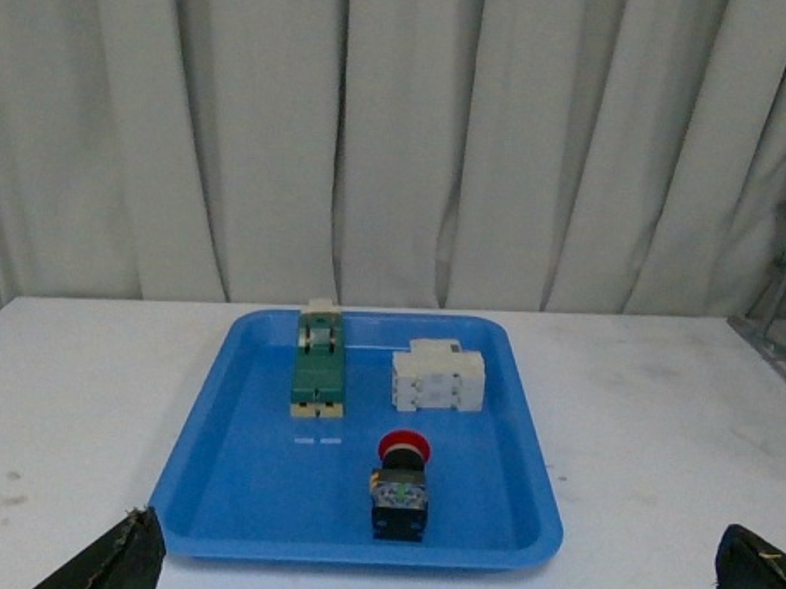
lateral delta fingertips to the blue tray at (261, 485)
Use millimeters.
Maybe 85 millimetres left.
How far must the end effector move forward until its tips are level with the blue tray? Use millimeters.
Approximately 319 millimetres.
